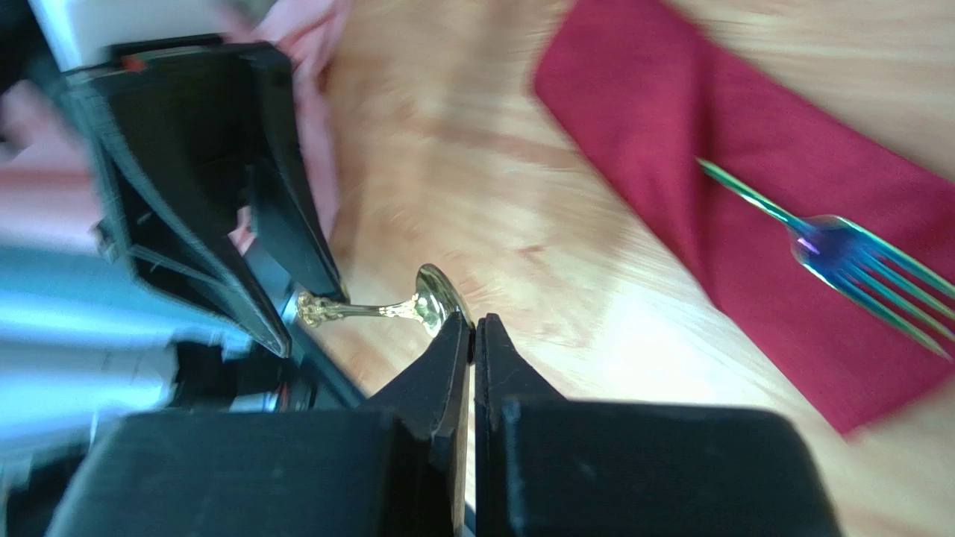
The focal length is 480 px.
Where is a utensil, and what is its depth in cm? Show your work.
Position in the image: (840, 252)
Endpoints: (815, 274), (848, 221)
Span in pixels = √((848 − 815)² + (274 − 221)²) = 62 px
Physical span ≈ 2.4 cm
Distance from the camera = focal length × physical span ÷ span in pixels = 480 × 2.4 ÷ 62 = 18.6 cm
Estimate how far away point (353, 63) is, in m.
0.507
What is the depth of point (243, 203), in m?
0.237
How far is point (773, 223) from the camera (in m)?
0.208
